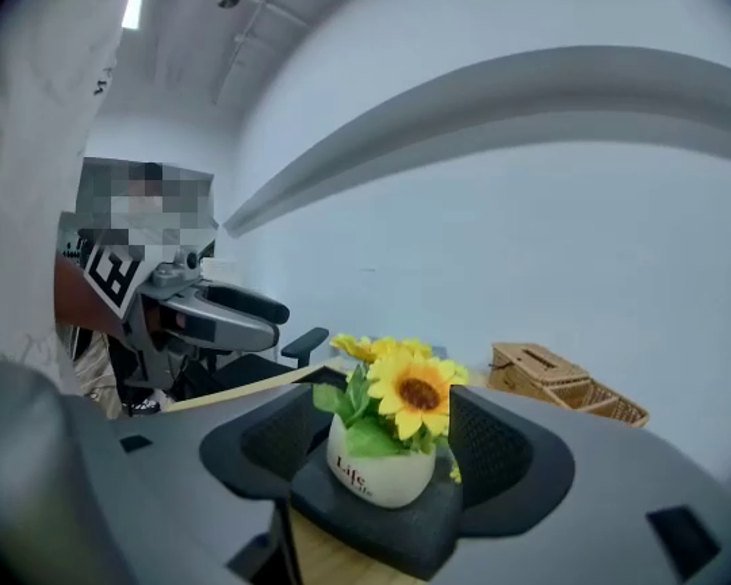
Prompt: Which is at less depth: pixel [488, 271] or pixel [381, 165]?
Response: Pixel [488, 271]

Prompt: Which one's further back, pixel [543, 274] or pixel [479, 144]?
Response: Pixel [479, 144]

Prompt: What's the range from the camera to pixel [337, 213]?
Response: 32.7 inches

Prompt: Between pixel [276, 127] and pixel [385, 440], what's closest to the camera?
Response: Pixel [385, 440]

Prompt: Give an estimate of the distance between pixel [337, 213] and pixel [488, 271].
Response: 24.9 inches

